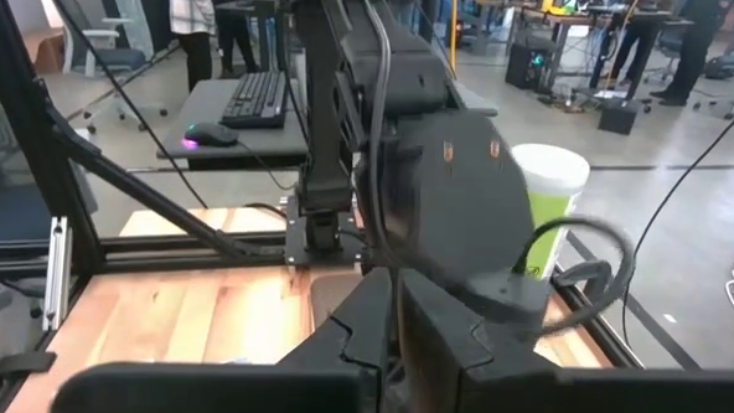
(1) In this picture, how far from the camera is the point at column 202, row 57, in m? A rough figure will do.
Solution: 2.91 m
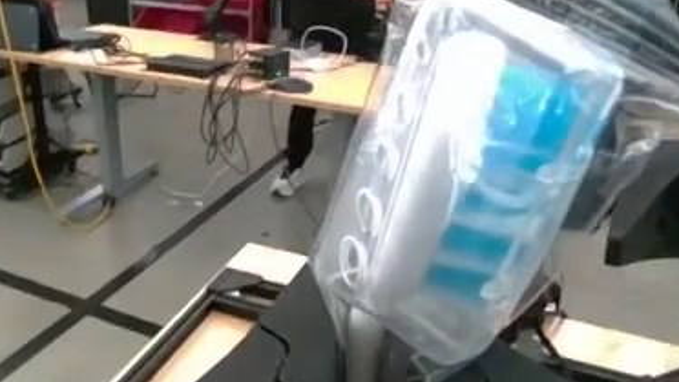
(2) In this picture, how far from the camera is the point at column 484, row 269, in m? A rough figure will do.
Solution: 0.08 m
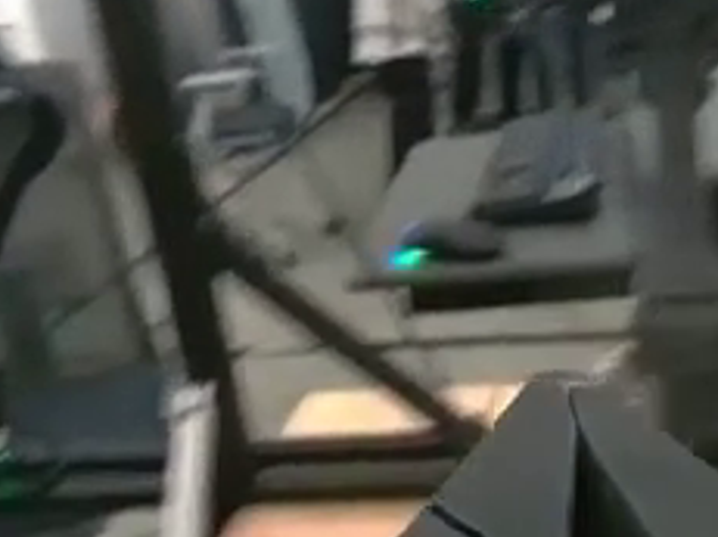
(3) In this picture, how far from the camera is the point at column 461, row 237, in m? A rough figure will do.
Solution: 0.99 m
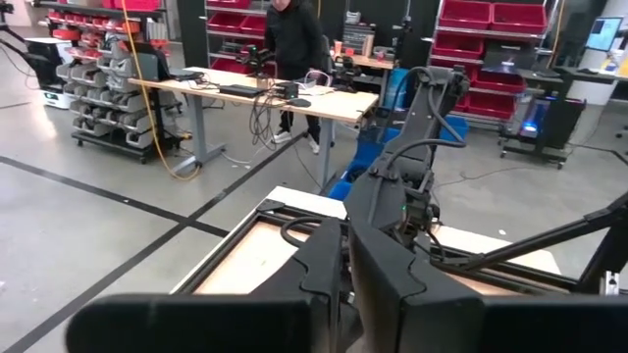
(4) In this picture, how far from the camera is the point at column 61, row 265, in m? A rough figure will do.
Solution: 1.76 m
